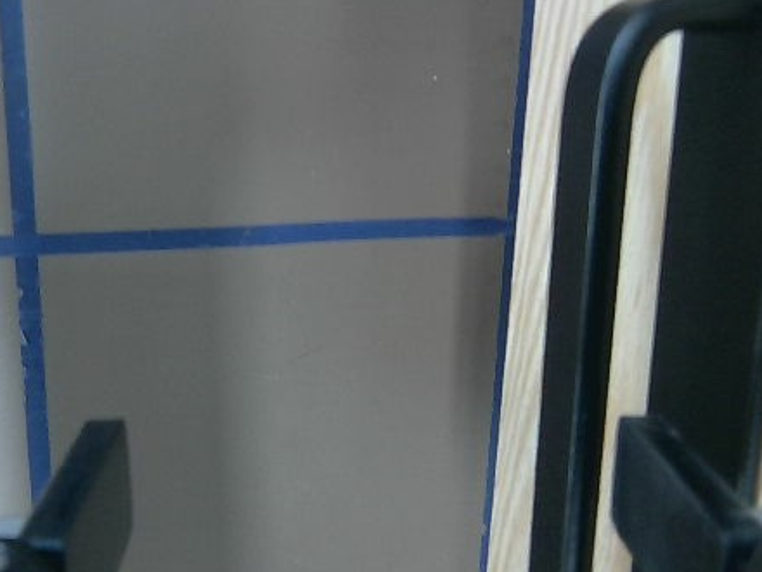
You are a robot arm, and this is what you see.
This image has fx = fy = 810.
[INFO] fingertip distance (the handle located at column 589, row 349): 4.5 centimetres.
